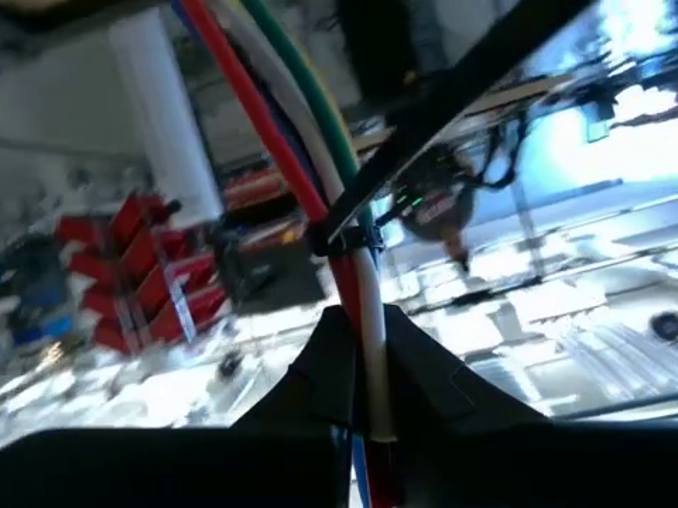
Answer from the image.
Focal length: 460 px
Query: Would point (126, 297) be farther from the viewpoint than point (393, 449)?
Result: Yes
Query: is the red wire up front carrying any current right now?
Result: can't tell from a photo
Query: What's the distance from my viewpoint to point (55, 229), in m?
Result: 4.22 m
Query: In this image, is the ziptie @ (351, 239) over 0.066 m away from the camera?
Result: Yes
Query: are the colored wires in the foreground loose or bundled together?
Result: bundled together
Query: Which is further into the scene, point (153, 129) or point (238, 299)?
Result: Point (238, 299)
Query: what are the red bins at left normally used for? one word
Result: storage
